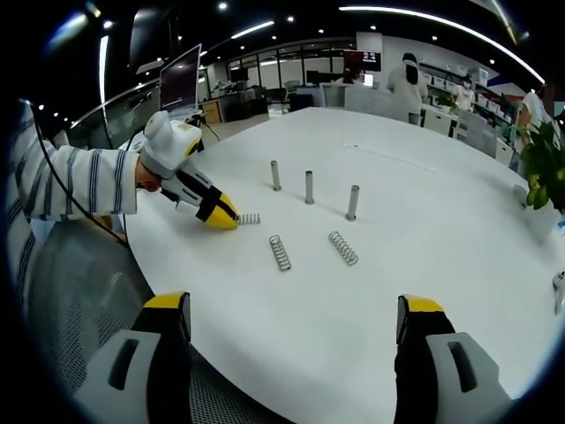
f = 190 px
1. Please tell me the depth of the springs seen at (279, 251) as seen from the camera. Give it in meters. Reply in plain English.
The camera is separated from the springs seen at (279, 251) by 0.24 m.
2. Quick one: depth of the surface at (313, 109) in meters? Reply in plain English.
Relative to the camera, the surface at (313, 109) sits at a depth of 1.01 m.
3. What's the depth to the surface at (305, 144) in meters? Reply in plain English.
Seen from the camera, the surface at (305, 144) lies at a depth of 0.54 m.
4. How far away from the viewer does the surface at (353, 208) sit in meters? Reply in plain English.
From the viewpoint of this photo, the surface at (353, 208) is 0.27 m away.
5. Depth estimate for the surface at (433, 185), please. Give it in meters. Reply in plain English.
The surface at (433, 185) has a depth from the camera of 0.34 m.
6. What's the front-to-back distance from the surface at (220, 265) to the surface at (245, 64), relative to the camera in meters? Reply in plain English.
The depth gap between the surface at (220, 265) and the farther surface at (245, 64) is 4.06 m.
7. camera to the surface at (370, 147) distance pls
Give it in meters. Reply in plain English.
In this image, the depth of the surface at (370, 147) is roughly 0.50 m.
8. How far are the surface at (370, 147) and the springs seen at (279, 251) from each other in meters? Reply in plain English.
The direct distance between the surface at (370, 147) and the springs seen at (279, 251) works out to 0.44 m.
